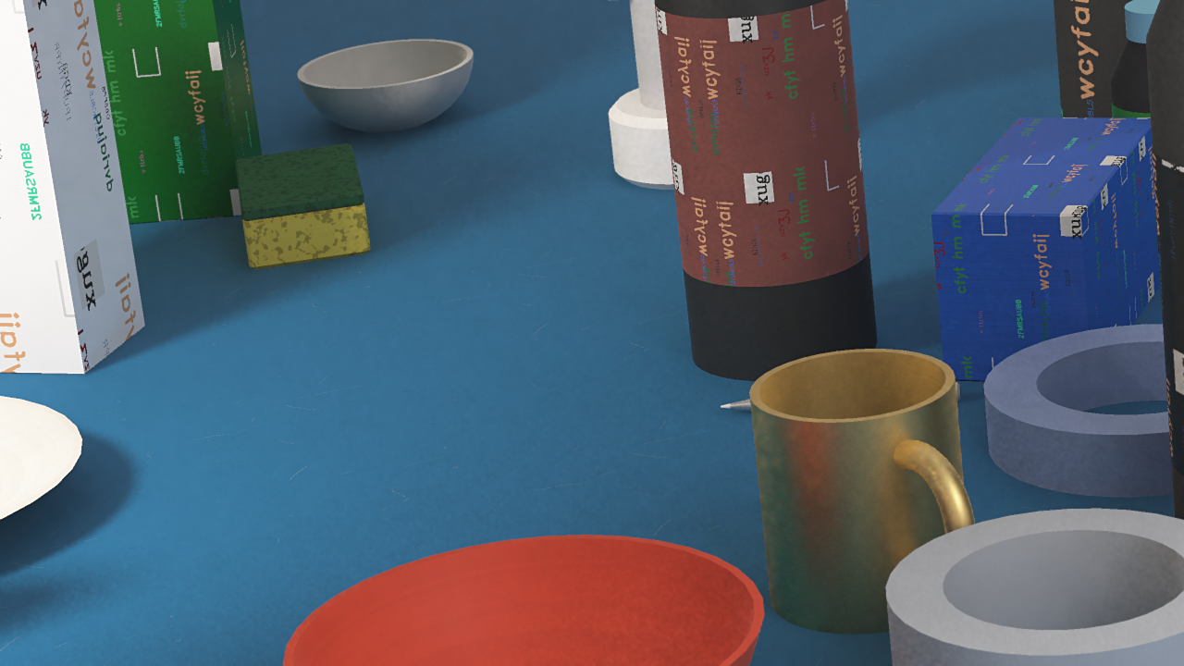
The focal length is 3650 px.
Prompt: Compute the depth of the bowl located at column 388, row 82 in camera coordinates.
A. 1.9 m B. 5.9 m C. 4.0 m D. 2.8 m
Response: A. 1.9 m

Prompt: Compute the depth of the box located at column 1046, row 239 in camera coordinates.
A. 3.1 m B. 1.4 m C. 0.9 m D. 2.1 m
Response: B. 1.4 m

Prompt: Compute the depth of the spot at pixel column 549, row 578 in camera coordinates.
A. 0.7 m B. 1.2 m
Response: B. 1.2 m

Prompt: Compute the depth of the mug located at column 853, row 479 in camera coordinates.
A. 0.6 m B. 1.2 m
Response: B. 1.2 m

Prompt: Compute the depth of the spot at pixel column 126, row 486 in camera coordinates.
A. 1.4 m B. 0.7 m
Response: A. 1.4 m

